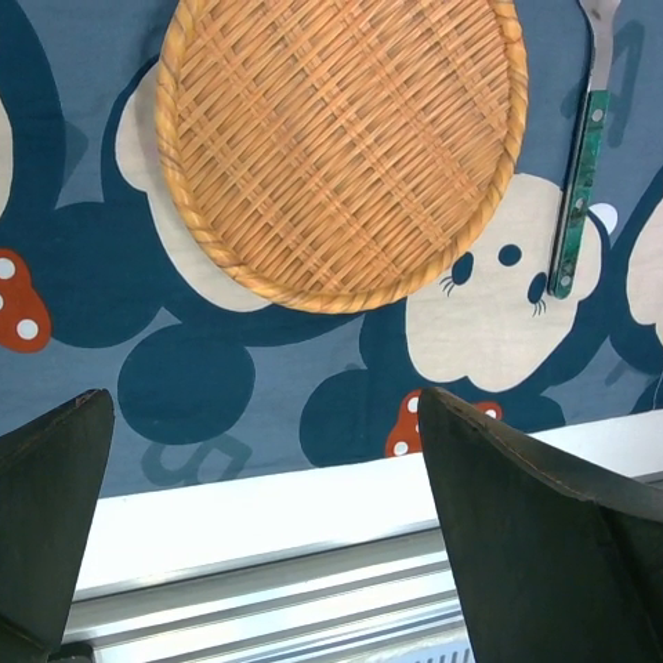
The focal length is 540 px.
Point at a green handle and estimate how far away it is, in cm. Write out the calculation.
Pixel: (576, 200)
Edge pixels: (557, 297), (598, 91)
Size in the image = √((598 - 557)² + (297 - 91)²) = 210 px
Real size ≈ 11.3 cm
Distance from the camera = focal length · real size / size in the image = 540 · 11.3 / 210 = 29.1 cm
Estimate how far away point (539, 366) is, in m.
0.343
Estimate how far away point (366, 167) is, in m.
0.264
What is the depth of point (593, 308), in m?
0.338
